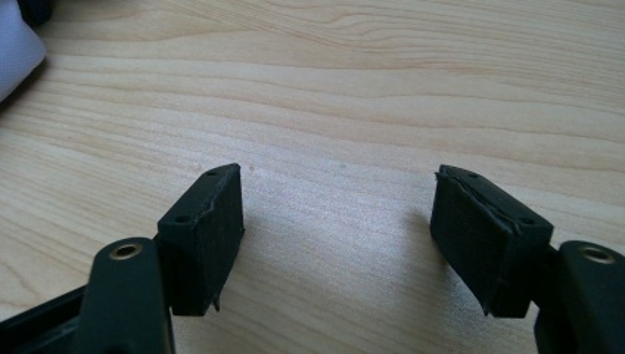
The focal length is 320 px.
> How far does the spot at (276, 93) lie from the point of view of this shot (metres)? Return JSON.
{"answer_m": 0.134}
> So how much further back is the spot at (108, 213) than the spot at (544, 306), then (metres)? Return JSON.
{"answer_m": 0.046}
> Work out how far the spot at (313, 134) is from the case @ (16, 59). I need it in metres. Return JSON.
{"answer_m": 0.121}
> If I'm looking through this camera, how far away is the case @ (16, 59) (metres)? Return JSON.
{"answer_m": 0.126}
> Guess how far the spot at (313, 134) is from the lens. I need it in metres. Return JSON.
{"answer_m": 0.124}
> What depth does the camera see the spot at (233, 338) at (metres)? Return JSON.
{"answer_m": 0.090}
> How far does the spot at (190, 16) lie from the point of view of this shot (metres)? Return JSON.
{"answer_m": 0.158}
> Checking: how far is the spot at (432, 263) from my camera right now (metres)? Return JSON.
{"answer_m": 0.101}
